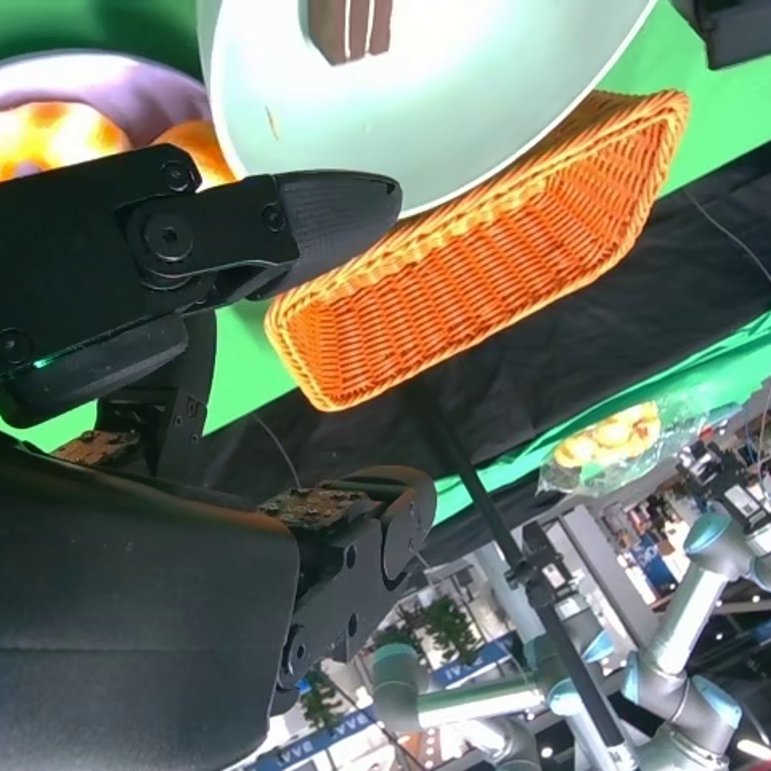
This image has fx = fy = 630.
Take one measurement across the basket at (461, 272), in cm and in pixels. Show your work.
Actual size ≈ 31.1 cm
Edge pixels: (296, 379), (683, 127)
Size in the image = √((683 − 296)² + (379 − 127)²) = 462 px
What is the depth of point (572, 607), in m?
1.339
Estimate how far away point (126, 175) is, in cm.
7.8
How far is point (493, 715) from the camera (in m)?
1.302
